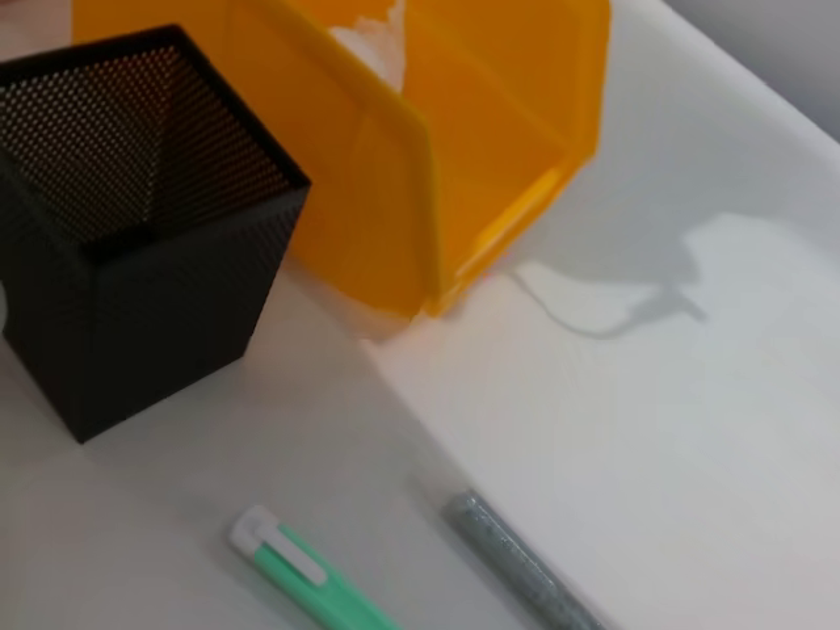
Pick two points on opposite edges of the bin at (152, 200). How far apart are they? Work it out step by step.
Actual size ~ 12.6 cm
Edges: (46, 54), (216, 369)
Apparent size = sqrt((216 - 46)**2 + (369 - 54)**2) = 358 px
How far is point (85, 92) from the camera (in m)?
0.25
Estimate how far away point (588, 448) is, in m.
0.37
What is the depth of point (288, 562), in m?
0.28
